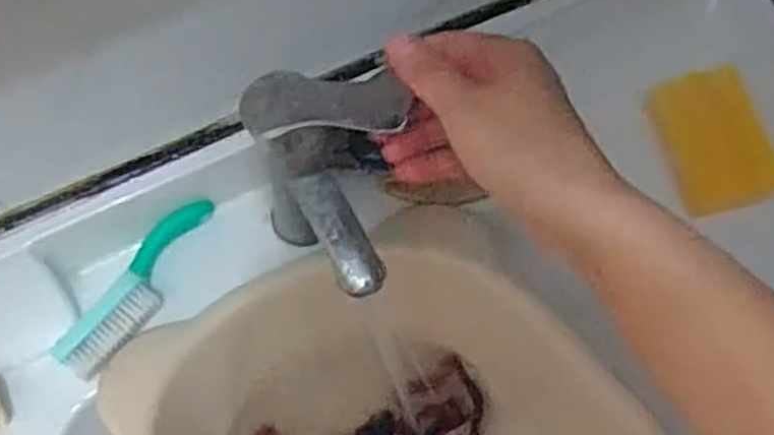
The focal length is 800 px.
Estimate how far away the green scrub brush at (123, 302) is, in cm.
58.9
